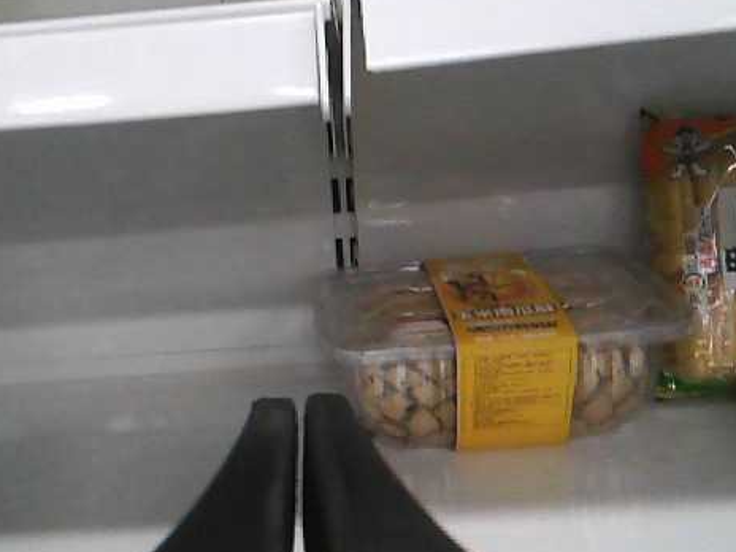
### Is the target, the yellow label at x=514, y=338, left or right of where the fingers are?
Right.

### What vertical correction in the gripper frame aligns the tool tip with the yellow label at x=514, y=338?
148mm down.

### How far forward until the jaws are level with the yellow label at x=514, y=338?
Approx. 328mm.

